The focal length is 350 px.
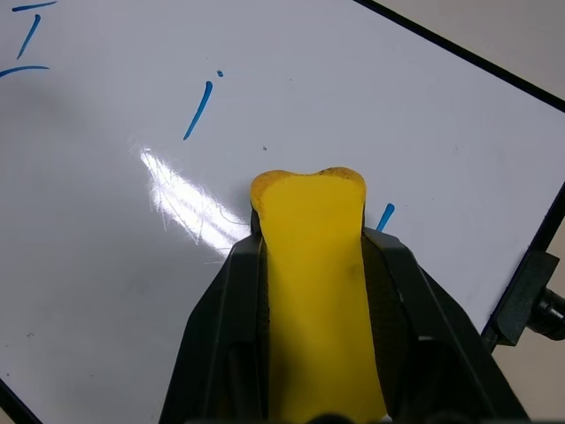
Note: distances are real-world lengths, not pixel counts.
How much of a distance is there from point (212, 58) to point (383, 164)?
85 millimetres

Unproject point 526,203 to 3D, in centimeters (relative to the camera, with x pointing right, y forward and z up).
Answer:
(8.9, 12.7, 0.3)

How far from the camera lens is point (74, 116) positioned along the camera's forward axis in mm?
139

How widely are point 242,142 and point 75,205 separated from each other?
6.6 cm

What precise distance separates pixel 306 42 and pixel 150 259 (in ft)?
0.37

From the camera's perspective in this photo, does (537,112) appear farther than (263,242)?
Yes

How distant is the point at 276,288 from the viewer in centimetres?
9.0

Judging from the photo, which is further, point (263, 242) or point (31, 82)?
point (31, 82)

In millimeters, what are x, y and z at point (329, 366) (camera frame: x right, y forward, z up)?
(12, 86, -38)

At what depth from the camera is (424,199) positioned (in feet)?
0.42

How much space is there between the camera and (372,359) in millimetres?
87

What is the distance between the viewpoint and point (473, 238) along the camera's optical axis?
4.82 inches

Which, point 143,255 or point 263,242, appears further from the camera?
point 143,255

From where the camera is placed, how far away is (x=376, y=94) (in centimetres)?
14.5

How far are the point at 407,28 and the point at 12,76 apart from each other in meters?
0.17

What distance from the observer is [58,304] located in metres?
0.12

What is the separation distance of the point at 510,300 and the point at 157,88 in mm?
153

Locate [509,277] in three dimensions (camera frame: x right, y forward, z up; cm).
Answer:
(7.6, 11.7, -2.2)

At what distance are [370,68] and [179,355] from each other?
0.443 ft

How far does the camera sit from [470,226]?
0.408 feet

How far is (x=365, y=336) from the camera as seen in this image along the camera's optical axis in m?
0.09
